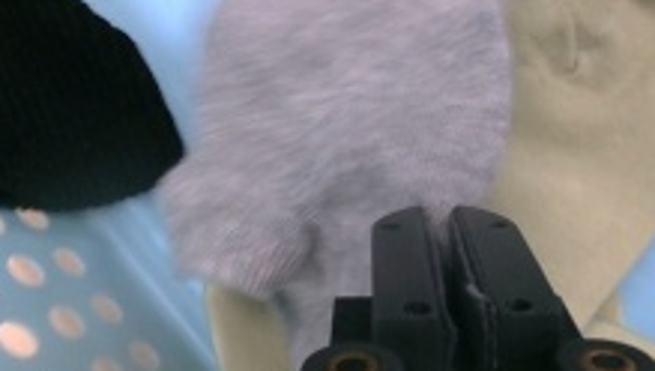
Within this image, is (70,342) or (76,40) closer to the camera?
(70,342)

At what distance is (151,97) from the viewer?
0.594ft

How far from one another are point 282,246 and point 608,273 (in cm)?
7.6

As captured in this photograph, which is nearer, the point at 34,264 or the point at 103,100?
the point at 34,264

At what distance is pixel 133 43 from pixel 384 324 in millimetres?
134

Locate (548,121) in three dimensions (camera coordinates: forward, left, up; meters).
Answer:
(0.155, -0.054, 0.016)

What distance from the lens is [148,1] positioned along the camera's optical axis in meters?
0.190

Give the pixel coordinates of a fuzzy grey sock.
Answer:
(348,76)

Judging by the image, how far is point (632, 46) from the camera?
15.1cm

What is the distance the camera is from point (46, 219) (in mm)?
171

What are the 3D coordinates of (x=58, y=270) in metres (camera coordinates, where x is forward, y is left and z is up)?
(0.160, 0.064, -0.021)

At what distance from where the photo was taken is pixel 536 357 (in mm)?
75

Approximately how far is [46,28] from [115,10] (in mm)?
22

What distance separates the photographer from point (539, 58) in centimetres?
15.8

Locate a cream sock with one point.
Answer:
[620,91]

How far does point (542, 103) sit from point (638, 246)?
0.041 metres

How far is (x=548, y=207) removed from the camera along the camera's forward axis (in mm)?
151

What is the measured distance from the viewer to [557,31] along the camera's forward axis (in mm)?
157
